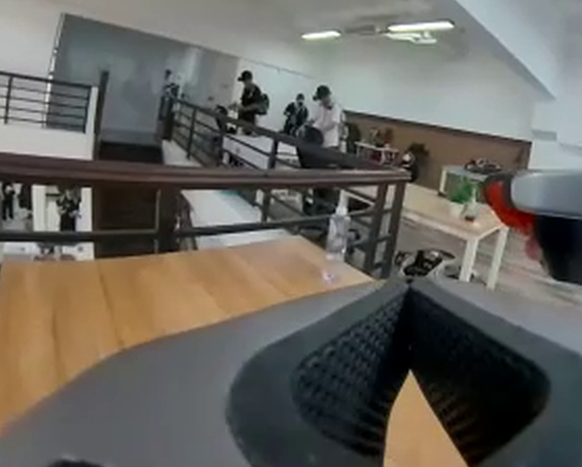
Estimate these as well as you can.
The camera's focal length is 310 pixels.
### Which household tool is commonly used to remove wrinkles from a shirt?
A clothes iron

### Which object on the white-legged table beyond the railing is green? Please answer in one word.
Plant

### Can you tell me whether the spot at (566, 105) or the table at pixel (149, 311) is closer to the camera?
Depth-wise, of the spot at (566, 105) and the table at pixel (149, 311), the nearer is the table at pixel (149, 311).

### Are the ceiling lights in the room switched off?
No, the ceiling lights are switched on.

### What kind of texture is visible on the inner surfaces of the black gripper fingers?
The inner surfaces have a ridged, bumpy texture.

### Looking at this photo, would you say the spot at (543, 109) is nearer to the camera than the spot at (532, 71)?
no

### i need the depth for the spot at (165, 99)
No need to be exact.
The depth at the spot at (165, 99) is 5.3 m.

